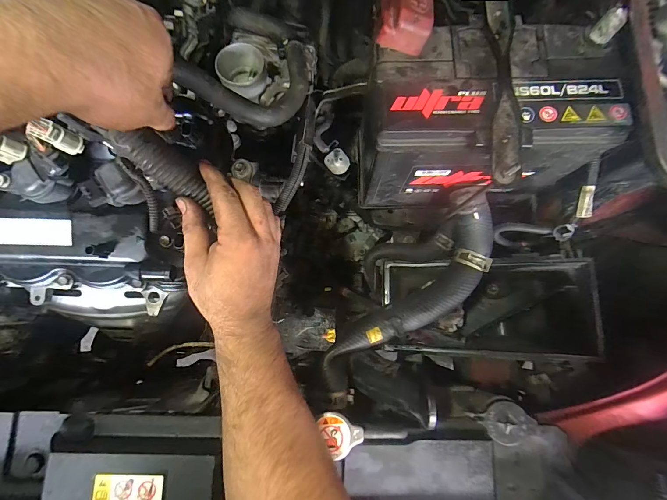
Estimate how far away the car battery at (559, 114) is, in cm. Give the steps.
Edges: (359, 131), (630, 105)
True size ≈ 31.9 cm
Size in pixels = √((630 − 359)² + (131 − 105)²) = 272 px
Focal length ≈ 320 px
Depth = focal length × true size / size in pixels = 320 × 31.9 / 272 = 37.5 cm
